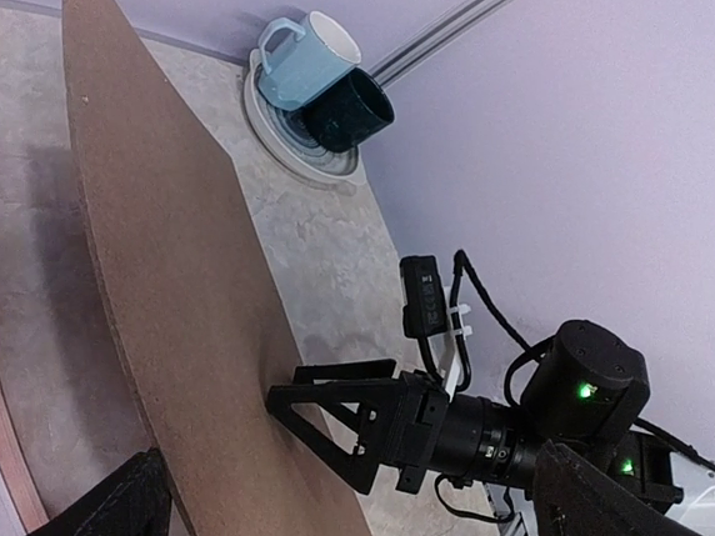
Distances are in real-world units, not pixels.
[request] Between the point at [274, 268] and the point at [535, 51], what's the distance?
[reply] 47.7 centimetres
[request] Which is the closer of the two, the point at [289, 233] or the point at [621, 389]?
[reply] the point at [621, 389]
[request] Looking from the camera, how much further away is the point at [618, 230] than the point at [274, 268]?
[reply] 8.6 centimetres
